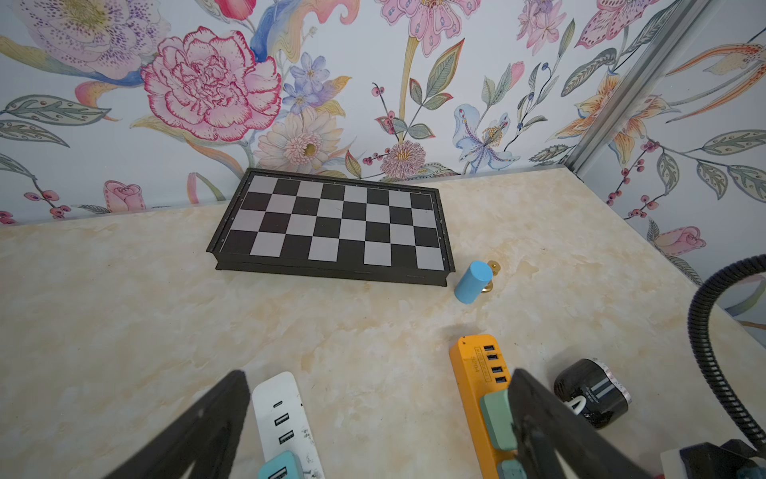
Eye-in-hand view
In gripper coordinates, the offset from the fingertips to the white power strip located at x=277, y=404 is 9.5 centimetres to the left, 15.9 centimetres down and 9.4 centimetres forward.
For alignment with the chessboard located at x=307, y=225, the direction of travel is left.
Horizontally, the blue cylinder is offset from the gripper to the right.
Only counting the approach direction, the blue cylinder is forward of the fingertip plane by 21.3 centimetres.
